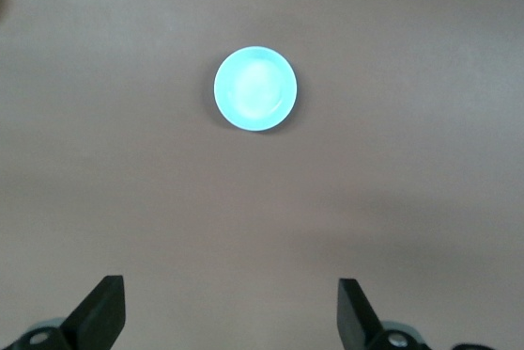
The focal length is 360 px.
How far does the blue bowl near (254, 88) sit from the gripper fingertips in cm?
43.4 centimeters away.
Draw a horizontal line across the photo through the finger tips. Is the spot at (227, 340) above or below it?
The spot at (227, 340) appears below the finger tips in the photo.
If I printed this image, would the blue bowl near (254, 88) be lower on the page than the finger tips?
No.
